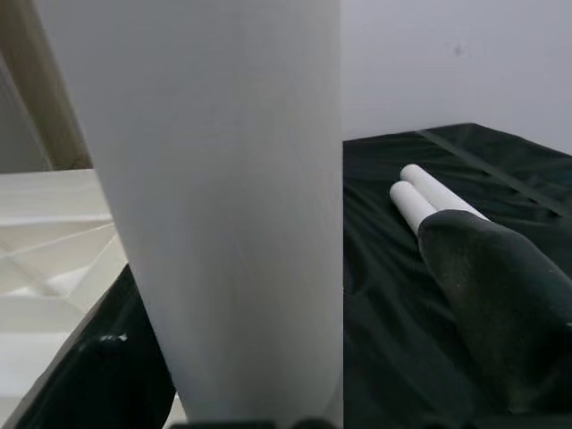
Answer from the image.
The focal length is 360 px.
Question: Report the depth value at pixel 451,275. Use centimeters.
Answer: 8.4 centimeters

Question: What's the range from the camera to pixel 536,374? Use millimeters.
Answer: 60 millimeters

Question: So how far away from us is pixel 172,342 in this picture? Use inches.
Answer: 2.4 inches

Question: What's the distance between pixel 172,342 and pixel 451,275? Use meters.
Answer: 0.063 meters

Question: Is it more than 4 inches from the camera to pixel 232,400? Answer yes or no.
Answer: no

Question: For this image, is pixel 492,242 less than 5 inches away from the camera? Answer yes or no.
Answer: yes

